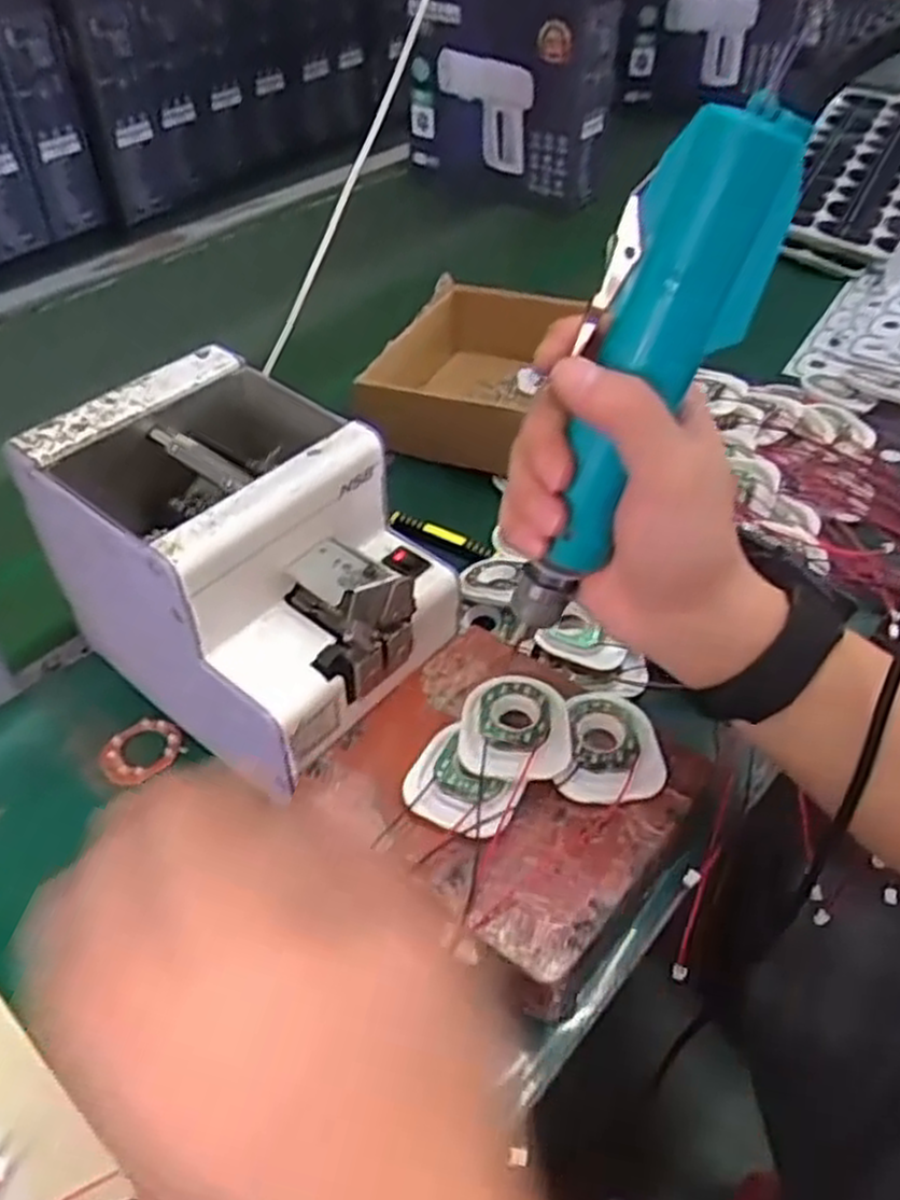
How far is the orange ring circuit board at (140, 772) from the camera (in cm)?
44.9
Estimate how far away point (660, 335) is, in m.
0.287
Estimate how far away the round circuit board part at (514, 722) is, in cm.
39.1
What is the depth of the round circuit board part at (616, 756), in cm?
39.3
